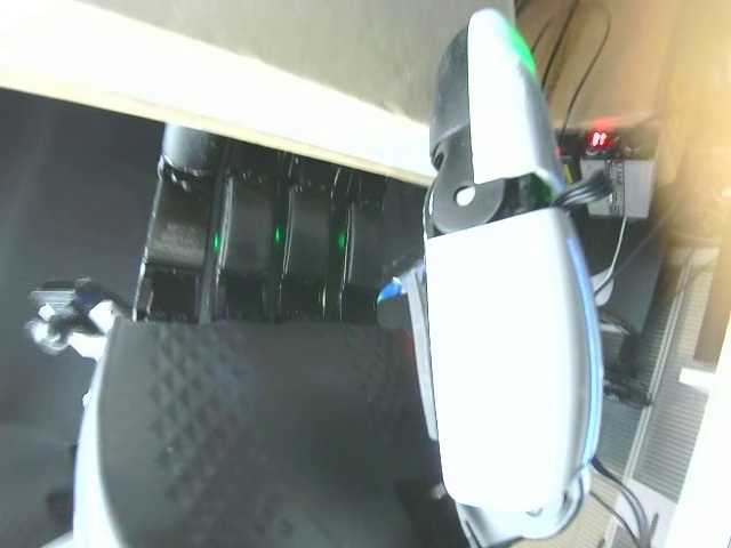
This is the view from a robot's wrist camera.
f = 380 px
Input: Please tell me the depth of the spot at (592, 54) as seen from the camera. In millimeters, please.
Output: 560
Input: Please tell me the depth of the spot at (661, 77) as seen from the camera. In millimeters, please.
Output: 509
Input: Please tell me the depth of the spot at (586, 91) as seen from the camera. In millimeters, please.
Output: 555
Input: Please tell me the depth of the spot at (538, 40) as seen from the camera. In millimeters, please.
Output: 639
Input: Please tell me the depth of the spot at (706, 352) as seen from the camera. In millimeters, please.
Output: 738
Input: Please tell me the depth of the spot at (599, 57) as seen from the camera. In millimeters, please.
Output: 552
